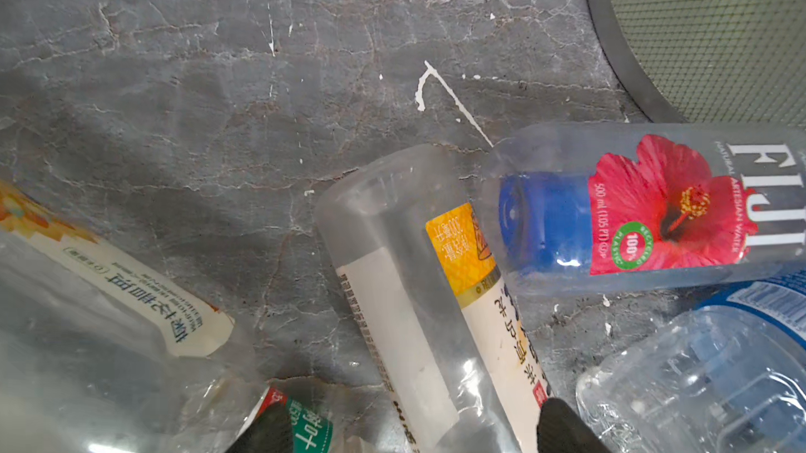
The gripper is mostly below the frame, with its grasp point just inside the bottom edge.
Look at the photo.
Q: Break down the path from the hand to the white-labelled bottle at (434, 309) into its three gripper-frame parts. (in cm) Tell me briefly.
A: 0.6 cm right, 0.7 cm up and 3.6 cm forward.
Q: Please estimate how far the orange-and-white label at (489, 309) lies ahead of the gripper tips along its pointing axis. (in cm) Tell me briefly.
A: Still 3.9 cm.
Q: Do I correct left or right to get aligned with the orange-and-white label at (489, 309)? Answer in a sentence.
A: The answer is right.
